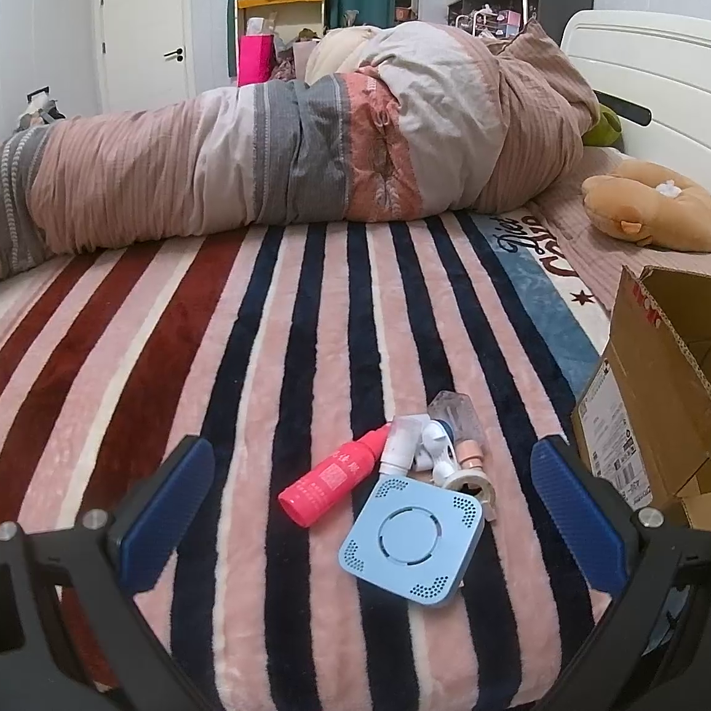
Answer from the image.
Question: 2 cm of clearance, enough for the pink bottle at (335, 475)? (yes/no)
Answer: No

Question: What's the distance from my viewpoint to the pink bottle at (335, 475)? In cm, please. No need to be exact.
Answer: Somewhere near 26 cm.

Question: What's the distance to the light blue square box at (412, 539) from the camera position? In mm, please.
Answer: I'd say 215 mm.

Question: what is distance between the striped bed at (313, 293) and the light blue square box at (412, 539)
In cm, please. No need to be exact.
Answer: Somewhere around 34 cm.

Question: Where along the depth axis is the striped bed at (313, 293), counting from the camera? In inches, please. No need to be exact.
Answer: The depth is 19 in.

